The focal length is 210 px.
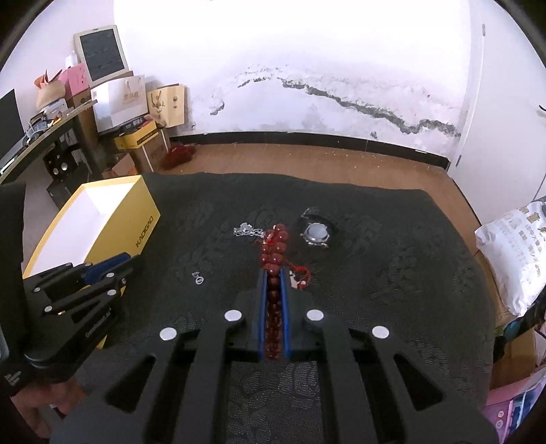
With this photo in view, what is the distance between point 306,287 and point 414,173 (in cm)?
149.1

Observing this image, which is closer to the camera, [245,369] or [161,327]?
[245,369]

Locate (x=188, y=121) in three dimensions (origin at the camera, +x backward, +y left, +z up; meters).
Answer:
(-1.520, 0.732, 0.864)

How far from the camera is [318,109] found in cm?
131.8

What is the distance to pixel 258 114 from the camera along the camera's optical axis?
4.671ft

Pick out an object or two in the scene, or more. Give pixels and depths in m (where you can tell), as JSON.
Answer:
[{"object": "dark red bead bracelet", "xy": [274, 254]}, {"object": "table", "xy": [392, 273], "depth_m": 0.293}]

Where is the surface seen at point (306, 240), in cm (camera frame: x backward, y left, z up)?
(-33.2, -5.2, -2.7)

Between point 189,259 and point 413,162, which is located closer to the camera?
point 189,259

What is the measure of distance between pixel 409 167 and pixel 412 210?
1.265 metres

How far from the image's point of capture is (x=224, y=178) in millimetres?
490

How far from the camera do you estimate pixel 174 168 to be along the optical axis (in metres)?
1.425

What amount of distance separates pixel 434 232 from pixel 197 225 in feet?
1.590

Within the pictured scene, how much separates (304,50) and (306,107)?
435 millimetres

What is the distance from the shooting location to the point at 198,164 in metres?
1.436

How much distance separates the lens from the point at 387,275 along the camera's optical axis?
0.292 metres

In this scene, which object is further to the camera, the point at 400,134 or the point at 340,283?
the point at 400,134

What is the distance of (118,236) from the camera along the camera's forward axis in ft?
0.896

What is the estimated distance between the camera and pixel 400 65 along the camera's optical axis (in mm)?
921
